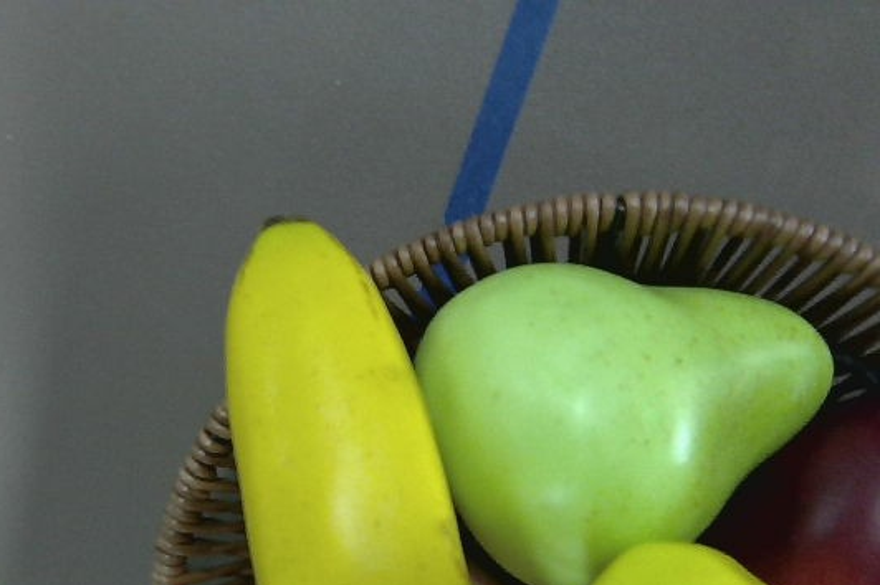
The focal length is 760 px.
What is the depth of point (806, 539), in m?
0.164
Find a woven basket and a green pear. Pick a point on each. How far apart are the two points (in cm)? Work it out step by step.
Woven basket: at (654, 238), depth: about 17.8 cm
Green pear: at (602, 405), depth: about 14.7 cm
Gap across the image: about 4.5 cm
Depth gap = 17.8 - 14.7 = 3.1 cm
Distance = sqrt(gap across the image^2 + depth gap^2) = sqrt(4.5^2 + 3.1^2) = 5.5 cm
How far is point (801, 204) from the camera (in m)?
0.206
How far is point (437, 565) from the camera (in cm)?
13.4
